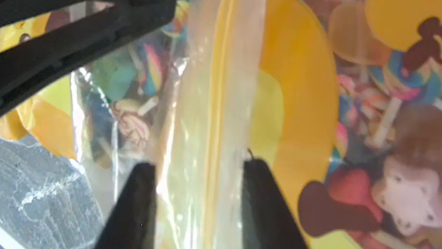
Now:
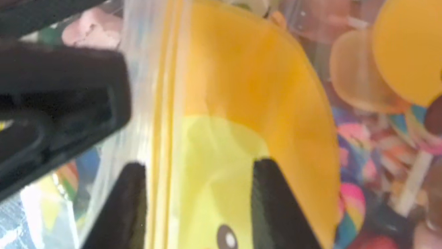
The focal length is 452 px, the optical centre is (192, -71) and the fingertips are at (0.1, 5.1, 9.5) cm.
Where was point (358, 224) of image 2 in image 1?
[342, 157]
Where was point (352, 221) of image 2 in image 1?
[338, 154]
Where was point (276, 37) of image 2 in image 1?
[292, 1]
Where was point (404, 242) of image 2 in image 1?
[375, 171]
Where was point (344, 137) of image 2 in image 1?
[339, 85]
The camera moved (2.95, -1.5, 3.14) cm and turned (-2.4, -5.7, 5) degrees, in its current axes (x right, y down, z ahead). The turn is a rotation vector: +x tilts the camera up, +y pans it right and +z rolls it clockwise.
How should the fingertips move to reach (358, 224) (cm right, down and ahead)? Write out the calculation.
Match in image 1: (342, 157)
Lens distortion: small
Without the rotation = (342, 157) rotated by (2.4, 5.7, -5) degrees = (409, 126)
Shift in y = 126 − 224 = -98 px
Pixels from centre = 126 − (-71) = 197 px
Depth = (focal length × move down − pixels from centre × move ahead) ÷ shift = (452 × (-1.5) − 197 × 3.14) ÷ (-98) = (-678 − 618.58) ÷ (-98) = -1296.58 ÷ (-98) = 13.2 cm
Right of the camera ≈ 4.9 cm
Down from the camera ≈ 8.0 cm
Offset = (right, down, depth) − fingertips = (4.9, 8.0, 13.2) − (0.1, 5.1, 9.5) = (4.8, 2.9, 3.7) cm
Would the fingertips close on that exact spot? no
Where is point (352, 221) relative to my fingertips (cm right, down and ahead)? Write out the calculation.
Match in image 1: (338, 154)
Lens distortion: small
Without the rotation = (338, 154) rotated by (2.4, 5.7, -5) degrees = (405, 124)
Shift in y = 124 − 221 = -97 px
Pixels from centre = 124 − (-71) = 195 px
Depth = (focal length × move down − pixels from centre × move ahead) ÷ shift = (452 × (-1.5) − 195 × 3.14) ÷ (-97) = (-678 − 612.3) ÷ (-97) = -1290.3 ÷ (-97) = 13.3 cm
Right of the camera ≈ 4.7 cm
Down from the camera ≈ 8.0 cm
Offset = (right, down, depth) − fingertips = (4.7, 8.0, 13.3) − (0.1, 5.1, 9.5) = (4.6, 2.9, 3.8) cm
Would the fingertips close on that exact spot? no
